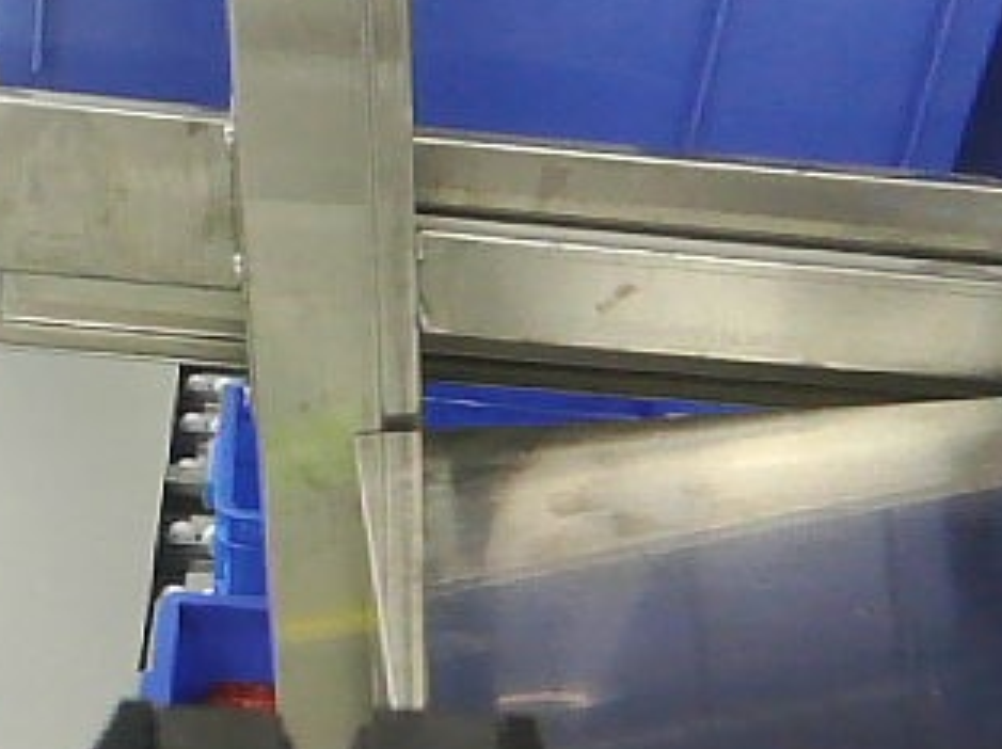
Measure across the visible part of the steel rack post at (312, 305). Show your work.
Actual span ≈ 6.1 cm
Edge pixels: (246, 309), (413, 300)
Apparent span = √((413 − 246)² + (309 − 300)²) = 167 px
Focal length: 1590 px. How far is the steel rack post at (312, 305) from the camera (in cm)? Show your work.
Distance from the camera = focal length × actual span / apparent span = 1590 × 6.1 / 167 = 58.1 cm
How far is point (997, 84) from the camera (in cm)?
74.4
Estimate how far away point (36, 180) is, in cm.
60.8
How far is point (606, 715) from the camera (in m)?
0.387
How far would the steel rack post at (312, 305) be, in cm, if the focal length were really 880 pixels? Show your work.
Distance from the camera = focal length × actual span / apparent span = 880 × 6.1 / 167 = 32.1 cm
